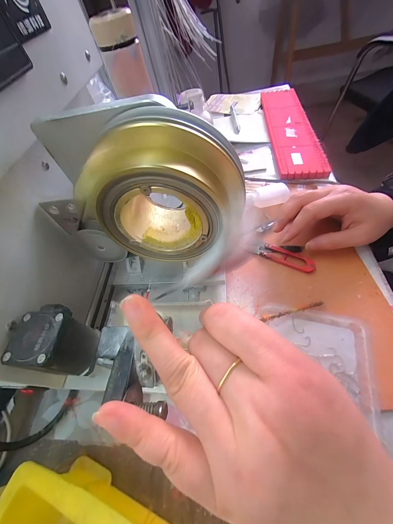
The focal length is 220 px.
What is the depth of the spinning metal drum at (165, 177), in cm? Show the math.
Edge pixels: (100, 137), (220, 232)
Physical span ≈ 11.3 cm
Span in the image = √((220 - 100)² + (232 - 137)²) = 153 px
Distance = focal length · physical span / span in the image = 220 · 11.3 / 153 = 16.2 cm
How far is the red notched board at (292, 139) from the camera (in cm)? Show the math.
Edge pixels: (283, 89), (306, 179)
Physical span ≈ 19.5 cm
Span in the image = √((306 - 283)² + (179 - 89)²) = 93 px
Distance = focal length · physical span / span in the image = 220 · 19.5 / 93 = 46.1 cm
